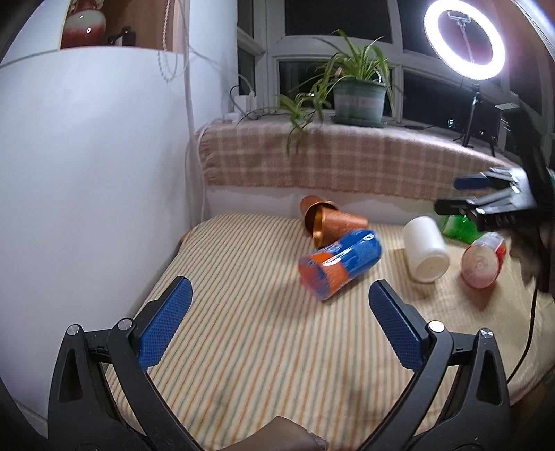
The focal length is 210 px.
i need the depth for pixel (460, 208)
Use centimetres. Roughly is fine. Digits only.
16
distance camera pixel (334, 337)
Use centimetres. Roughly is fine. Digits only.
22
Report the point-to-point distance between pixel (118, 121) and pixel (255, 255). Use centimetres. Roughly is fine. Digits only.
32
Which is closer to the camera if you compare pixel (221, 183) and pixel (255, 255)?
pixel (255, 255)
